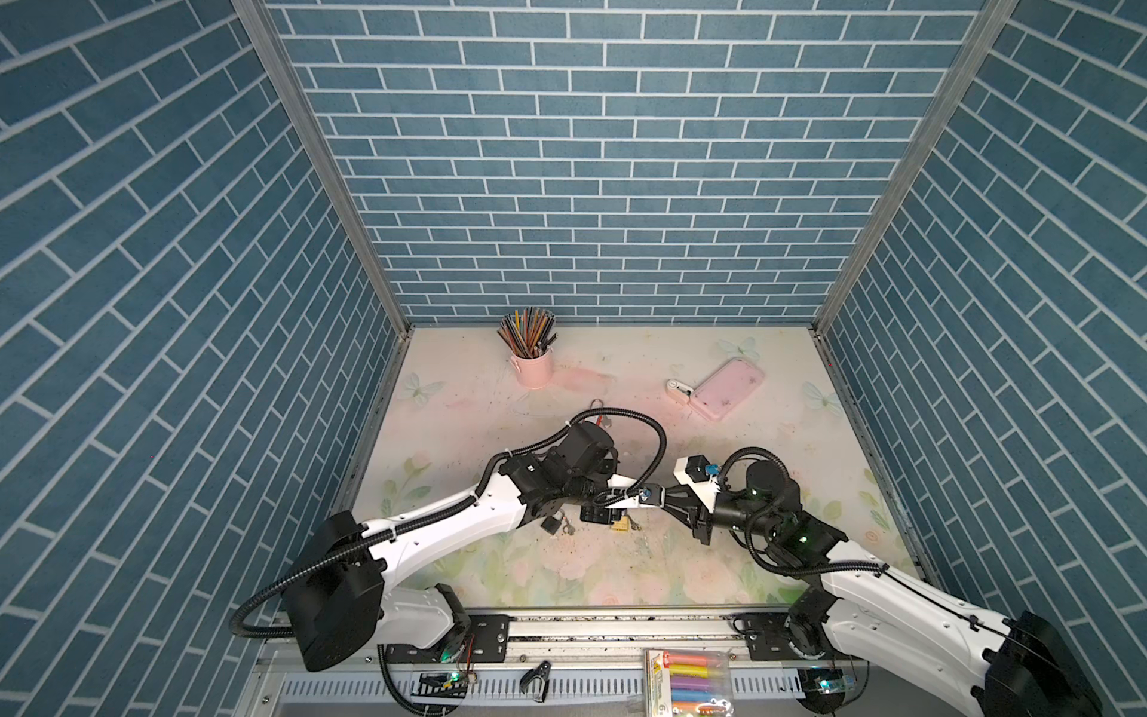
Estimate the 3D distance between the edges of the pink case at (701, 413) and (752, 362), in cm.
20.9
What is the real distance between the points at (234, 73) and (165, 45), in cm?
11.1
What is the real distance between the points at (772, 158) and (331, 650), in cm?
105.3
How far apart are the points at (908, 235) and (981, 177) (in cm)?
19.0
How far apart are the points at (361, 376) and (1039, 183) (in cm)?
133.4
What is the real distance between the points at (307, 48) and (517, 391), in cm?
76.2
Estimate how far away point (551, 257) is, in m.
1.10
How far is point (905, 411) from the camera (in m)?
0.94
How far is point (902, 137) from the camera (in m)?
0.89
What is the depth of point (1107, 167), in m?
0.57
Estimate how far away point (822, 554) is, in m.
0.58
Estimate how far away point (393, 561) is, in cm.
43.1
